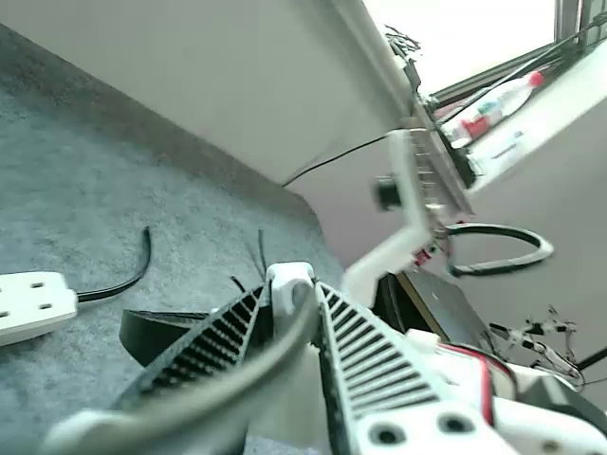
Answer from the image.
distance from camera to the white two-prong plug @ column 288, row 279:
122 mm.
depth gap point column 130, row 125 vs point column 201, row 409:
336 mm.
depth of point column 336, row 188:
873 mm.
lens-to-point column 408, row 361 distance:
91 mm.
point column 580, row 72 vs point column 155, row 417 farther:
Point column 580, row 72.
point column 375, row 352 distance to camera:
95 mm.
